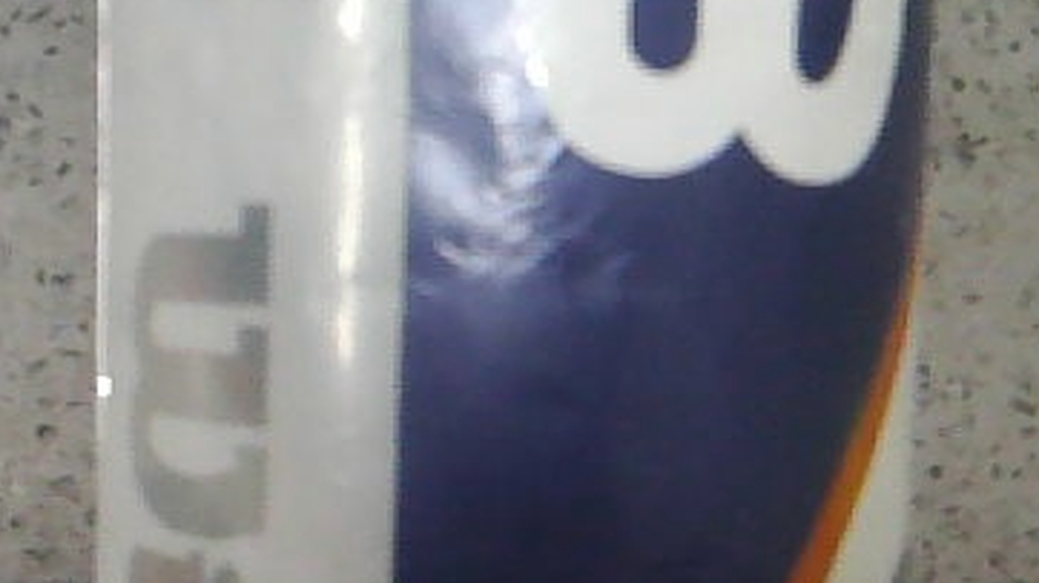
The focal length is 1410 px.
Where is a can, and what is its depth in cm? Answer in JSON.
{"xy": [520, 366], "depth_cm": 9.2}
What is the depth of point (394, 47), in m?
0.091
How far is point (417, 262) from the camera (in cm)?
9.2
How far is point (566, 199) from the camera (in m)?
0.091
